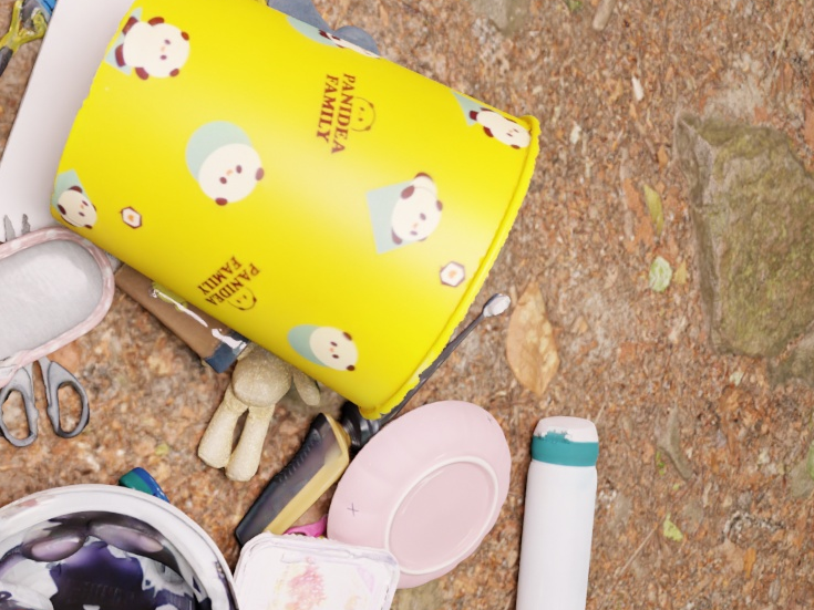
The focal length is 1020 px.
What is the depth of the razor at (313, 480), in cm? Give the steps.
Edges: (356, 407), (239, 546)
Actual size parallel to the image plane: about 15.6 cm
Apparent size = sqrt((356 - 239)^2 + (546 - 407)^2) = 182 px
Distance from the camera = focal length * actual size / apparent size = 1020 * 15.6 / 182 = 87.4 cm
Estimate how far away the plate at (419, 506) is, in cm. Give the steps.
Edges: (504, 434), (397, 586)
Actual size parallel to the image plane: about 16.3 cm
Apparent size = sqrt((504 - 397)^2 + (586 - 434)^2) = 186 px
Distance from the camera = focal length * actual size / apparent size = 1020 * 16.3 / 186 = 89.4 cm
